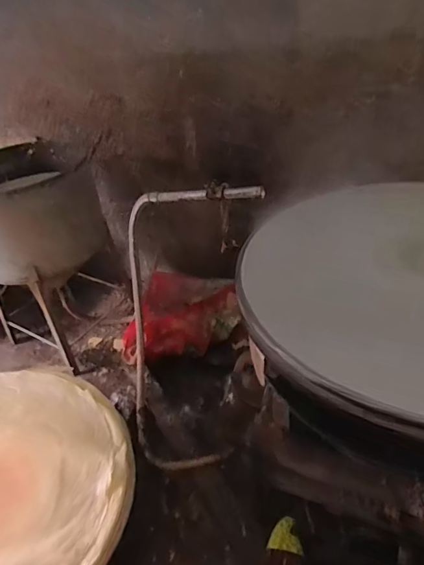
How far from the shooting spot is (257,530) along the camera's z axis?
1.112 metres

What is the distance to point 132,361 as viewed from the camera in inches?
59.50

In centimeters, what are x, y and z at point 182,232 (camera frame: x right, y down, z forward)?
(-12.8, -21.5, 189.3)

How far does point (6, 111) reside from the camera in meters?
1.571

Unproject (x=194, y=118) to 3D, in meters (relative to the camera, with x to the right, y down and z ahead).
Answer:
(-0.061, -0.562, 1.498)

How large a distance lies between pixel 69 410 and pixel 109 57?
1.081 meters

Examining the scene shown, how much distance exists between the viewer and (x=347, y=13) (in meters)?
1.244

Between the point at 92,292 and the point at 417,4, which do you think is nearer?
the point at 417,4

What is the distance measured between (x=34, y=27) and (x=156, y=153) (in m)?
0.538

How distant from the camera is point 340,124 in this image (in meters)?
1.404

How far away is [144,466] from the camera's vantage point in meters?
1.310

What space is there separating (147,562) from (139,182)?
4.121 ft

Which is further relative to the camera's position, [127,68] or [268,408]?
[127,68]

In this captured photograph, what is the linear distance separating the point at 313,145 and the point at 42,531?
1.300 meters

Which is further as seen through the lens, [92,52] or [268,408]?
[92,52]

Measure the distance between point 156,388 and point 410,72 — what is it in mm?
1255

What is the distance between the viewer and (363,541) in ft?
3.167

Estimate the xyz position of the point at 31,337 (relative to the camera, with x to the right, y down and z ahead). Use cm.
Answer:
(-72.4, 22.2, 174.8)

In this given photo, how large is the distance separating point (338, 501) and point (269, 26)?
1282 millimetres

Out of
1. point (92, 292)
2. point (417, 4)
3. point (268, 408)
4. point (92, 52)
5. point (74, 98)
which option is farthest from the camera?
point (92, 292)

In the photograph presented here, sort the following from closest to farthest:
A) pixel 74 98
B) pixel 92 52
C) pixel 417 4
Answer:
pixel 417 4 → pixel 92 52 → pixel 74 98

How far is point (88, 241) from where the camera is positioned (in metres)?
1.455

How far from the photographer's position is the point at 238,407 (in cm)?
154.6
